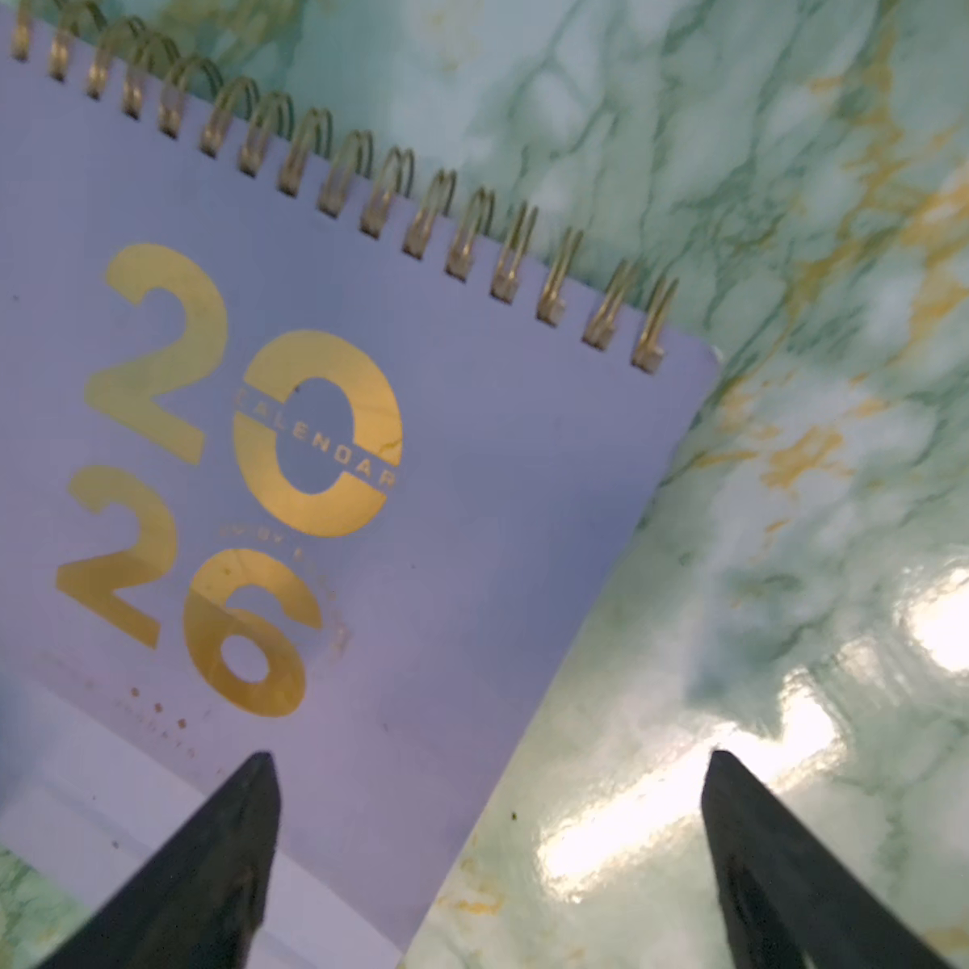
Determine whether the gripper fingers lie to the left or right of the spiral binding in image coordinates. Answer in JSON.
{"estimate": "right"}

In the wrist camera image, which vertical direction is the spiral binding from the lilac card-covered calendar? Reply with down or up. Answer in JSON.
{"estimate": "up"}

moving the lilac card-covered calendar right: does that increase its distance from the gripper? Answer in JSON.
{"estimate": false}

